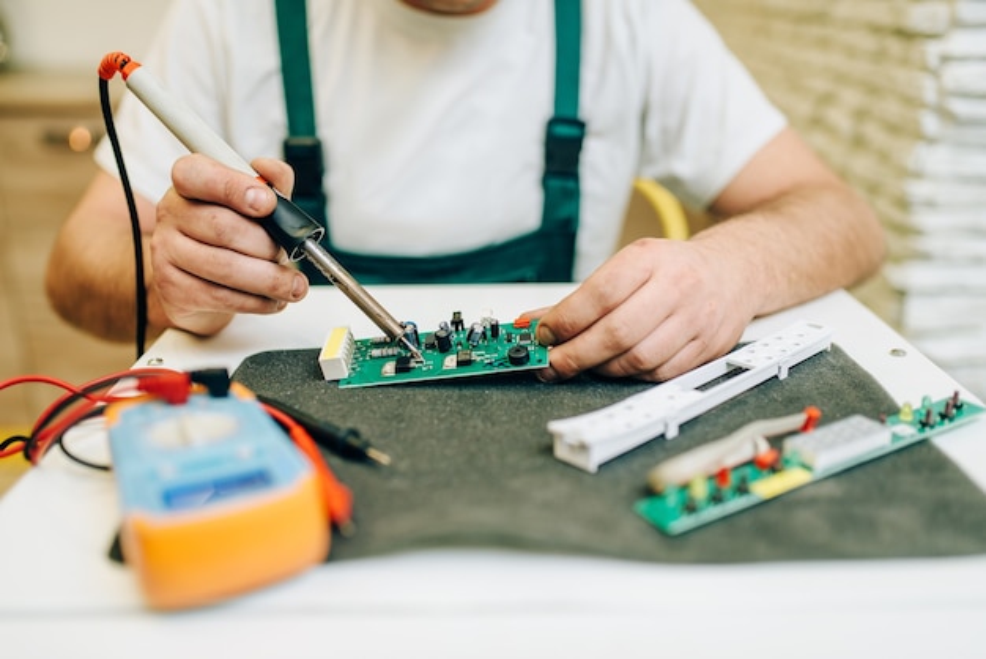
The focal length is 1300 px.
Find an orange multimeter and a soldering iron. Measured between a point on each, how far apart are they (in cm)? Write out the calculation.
Orange multimeter: at (213, 497), depth ≈ 50.5 cm
Soldering iron: at (282, 216), depth ≈ 68.4 cm
Offset in the image plane ≈ 12.4 cm
Depth offset = 68.4 - 50.5 = 17.9 cm
Straight-line distance = sqrt(offset in the image plane^2 + depth offset^2) = sqrt(12.4^2 + 17.9^2) = 21.8 cm
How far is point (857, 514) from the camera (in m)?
0.543
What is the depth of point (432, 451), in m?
0.589
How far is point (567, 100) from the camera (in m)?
0.964
